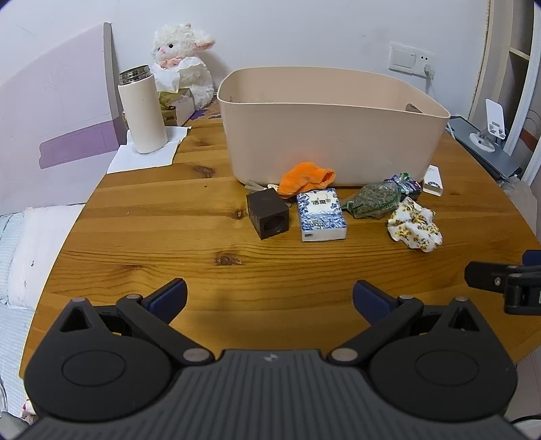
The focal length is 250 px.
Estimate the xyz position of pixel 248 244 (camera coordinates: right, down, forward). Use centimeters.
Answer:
(-2.4, 2.6, 26.1)

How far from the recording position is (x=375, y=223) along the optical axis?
0.279m

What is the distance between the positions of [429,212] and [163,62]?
1.968 ft

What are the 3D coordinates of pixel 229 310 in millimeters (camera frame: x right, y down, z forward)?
(-37, 79, 210)

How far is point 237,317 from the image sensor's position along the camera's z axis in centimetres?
20.5

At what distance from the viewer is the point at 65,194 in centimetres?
66.7

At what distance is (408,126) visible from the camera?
24.7 centimetres

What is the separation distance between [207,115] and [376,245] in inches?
17.47

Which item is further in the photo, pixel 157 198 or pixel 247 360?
pixel 157 198

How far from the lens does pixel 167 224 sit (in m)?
0.284

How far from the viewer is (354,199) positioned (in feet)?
0.914

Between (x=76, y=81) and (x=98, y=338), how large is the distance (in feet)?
2.517

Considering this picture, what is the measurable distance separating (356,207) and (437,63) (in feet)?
2.334

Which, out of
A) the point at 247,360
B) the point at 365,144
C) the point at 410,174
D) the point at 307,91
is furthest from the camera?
the point at 307,91

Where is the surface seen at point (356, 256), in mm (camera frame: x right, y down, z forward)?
(87, 38, 248)

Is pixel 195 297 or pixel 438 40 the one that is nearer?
pixel 195 297

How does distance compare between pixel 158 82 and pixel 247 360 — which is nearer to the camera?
pixel 247 360

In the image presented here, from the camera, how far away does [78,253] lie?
0.821 feet

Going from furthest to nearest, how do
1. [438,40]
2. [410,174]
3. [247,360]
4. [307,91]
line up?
[438,40]
[307,91]
[410,174]
[247,360]

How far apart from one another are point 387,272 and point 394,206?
3.02 inches

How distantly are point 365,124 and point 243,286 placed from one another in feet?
0.686

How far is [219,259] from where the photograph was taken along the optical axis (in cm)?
24.9

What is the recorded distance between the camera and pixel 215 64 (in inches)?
22.80
